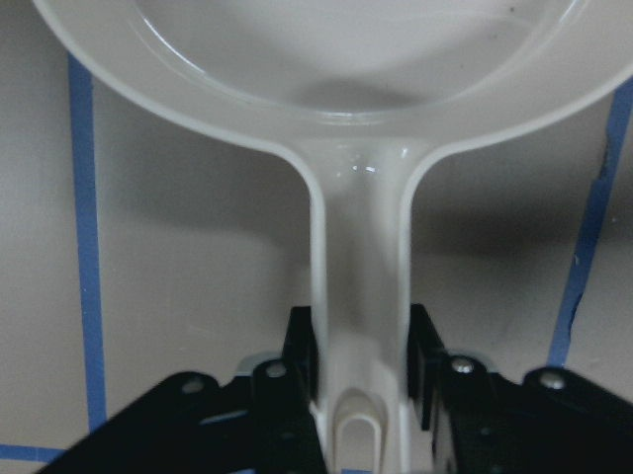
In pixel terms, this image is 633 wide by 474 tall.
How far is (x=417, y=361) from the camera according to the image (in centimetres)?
12.7

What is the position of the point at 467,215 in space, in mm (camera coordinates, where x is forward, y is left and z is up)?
(221, -71, 10)

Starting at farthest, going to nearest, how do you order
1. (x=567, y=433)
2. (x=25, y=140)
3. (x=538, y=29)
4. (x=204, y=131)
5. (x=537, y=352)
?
(x=537, y=352), (x=25, y=140), (x=538, y=29), (x=204, y=131), (x=567, y=433)

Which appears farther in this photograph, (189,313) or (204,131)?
(189,313)

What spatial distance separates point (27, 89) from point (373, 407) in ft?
0.676

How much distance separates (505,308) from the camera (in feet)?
0.757

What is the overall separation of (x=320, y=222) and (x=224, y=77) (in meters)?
0.079

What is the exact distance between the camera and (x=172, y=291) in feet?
0.750

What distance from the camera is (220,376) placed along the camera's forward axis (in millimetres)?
237

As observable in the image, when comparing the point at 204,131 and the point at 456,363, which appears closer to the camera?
the point at 456,363

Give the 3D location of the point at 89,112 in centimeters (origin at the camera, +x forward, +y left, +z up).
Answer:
(21.2, 10.7, 5.8)

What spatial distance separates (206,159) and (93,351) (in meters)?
0.116

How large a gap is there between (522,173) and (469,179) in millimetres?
26

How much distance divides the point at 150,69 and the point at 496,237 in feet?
0.555

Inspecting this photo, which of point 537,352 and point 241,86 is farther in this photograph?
point 537,352

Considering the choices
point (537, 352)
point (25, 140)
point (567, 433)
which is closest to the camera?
point (567, 433)

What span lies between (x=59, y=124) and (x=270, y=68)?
0.107 m

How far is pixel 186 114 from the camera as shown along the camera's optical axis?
0.144m

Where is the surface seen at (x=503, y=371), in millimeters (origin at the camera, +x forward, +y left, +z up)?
(238, -95, -71)

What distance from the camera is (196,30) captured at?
0.177 metres

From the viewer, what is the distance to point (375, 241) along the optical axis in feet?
0.497

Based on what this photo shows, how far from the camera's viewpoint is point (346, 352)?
15.1 centimetres

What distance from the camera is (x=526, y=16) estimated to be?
0.174 metres
